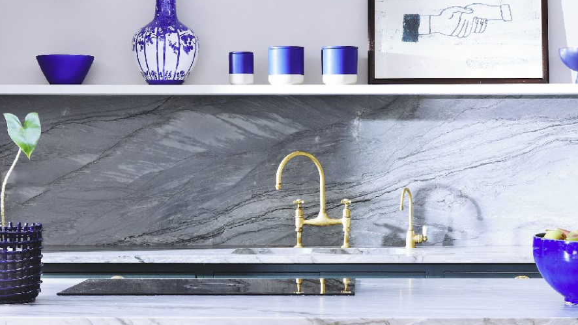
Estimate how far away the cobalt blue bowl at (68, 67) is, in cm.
501.6
